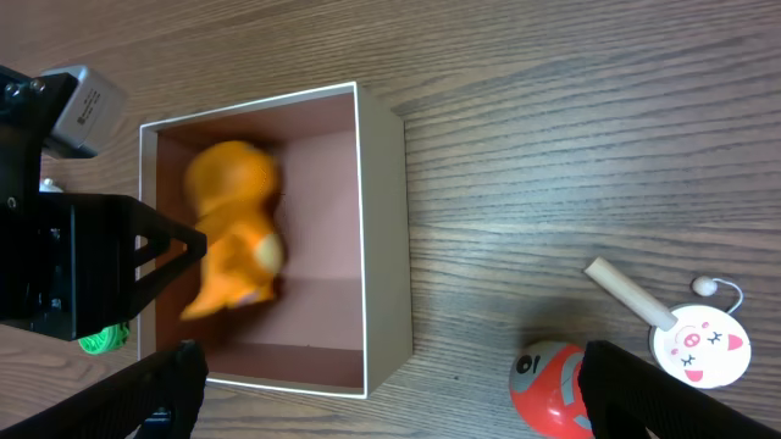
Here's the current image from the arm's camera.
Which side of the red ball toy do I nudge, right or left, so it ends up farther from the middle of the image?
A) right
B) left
B)
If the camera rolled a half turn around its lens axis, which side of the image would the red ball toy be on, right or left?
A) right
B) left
B)
